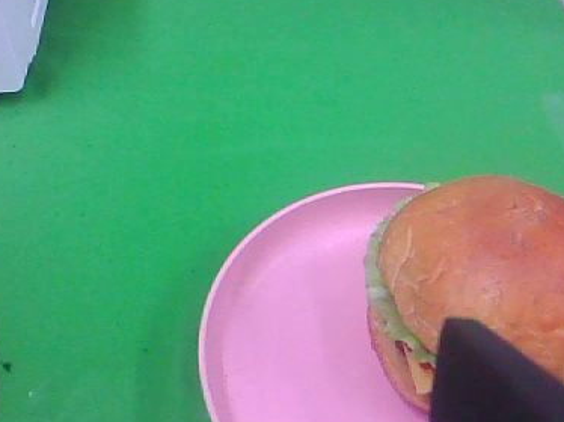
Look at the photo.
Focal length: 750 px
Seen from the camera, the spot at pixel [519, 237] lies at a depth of 33 centimetres.
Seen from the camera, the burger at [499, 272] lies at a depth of 32 centimetres.
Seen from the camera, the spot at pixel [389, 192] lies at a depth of 44 centimetres.
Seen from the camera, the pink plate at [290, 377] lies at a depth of 39 centimetres.
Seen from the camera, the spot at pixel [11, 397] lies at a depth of 39 centimetres.
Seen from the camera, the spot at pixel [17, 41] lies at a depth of 48 centimetres.
